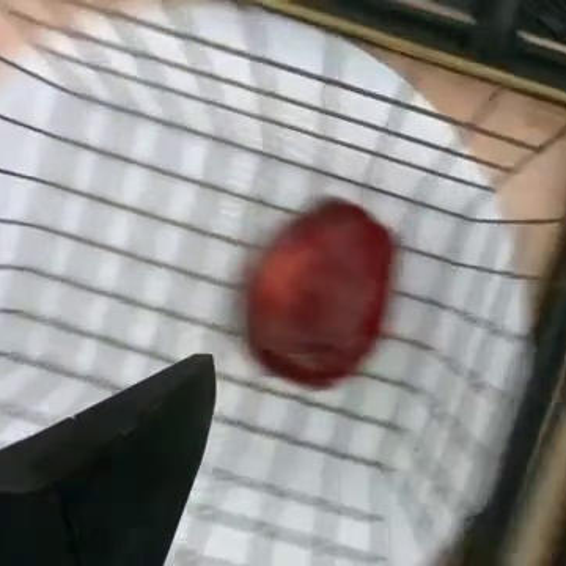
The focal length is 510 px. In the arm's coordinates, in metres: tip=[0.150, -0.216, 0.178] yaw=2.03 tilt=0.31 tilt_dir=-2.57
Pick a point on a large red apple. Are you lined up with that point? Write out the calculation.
Large red apple: at (318, 283)
Going straight down, the gripper lands at: (373, 313)
Offset right in the image ~ -0.024 m
Offset up in the image ~ 0.014 m
Image right, in the arm's axes = (cos(yaw), sin(yaw)) = (cos(2.03), sin(2.03)) = (-0.443, 0.896)
Image up, in the arm's axes = (-sin(yaw), cos(yaw)) = (-0.896, -0.443)
Move = offset right * image right + offset up * image up = -0.024 * (-0.443, 0.896) + 0.014 * (-0.896, -0.443) = (-0.002, -0.028) m
Target = tip + move = (0.150, -0.216) + (-0.002, -0.028) = (0.148, -0.244) m
Distance to move = sqrt((-0.002)**2 + (-0.028)**2) = 0.028 m
Lined up (within 0.02 m)? 0.028 >= 0.02, so no
